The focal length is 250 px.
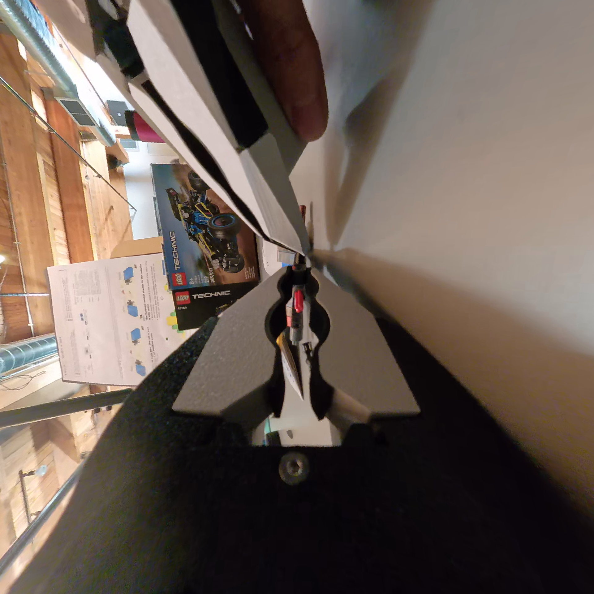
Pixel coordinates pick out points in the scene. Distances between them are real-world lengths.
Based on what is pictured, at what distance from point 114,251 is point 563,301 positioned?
66.8 centimetres

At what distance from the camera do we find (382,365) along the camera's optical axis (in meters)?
0.077

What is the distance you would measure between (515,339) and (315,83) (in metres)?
0.104

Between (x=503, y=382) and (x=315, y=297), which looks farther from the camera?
(x=315, y=297)

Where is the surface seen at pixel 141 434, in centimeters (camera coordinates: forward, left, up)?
(5.9, 3.7, -3.3)

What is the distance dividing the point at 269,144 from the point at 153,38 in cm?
3.9

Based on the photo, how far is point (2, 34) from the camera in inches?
134.00

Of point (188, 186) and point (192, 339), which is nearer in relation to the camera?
point (192, 339)

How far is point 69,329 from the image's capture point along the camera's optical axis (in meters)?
0.600

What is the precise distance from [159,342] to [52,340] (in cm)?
344.5

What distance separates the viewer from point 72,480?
338.0 cm

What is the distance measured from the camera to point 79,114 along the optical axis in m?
4.324

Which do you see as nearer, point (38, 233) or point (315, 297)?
point (315, 297)

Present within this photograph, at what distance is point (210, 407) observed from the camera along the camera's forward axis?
6.5 centimetres

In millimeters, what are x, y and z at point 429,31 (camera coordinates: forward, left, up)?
(68, -36, 72)

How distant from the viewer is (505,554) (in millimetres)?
40

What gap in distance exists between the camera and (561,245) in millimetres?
47

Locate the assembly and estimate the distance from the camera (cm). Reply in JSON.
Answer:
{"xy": [299, 308], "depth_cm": 14.2}
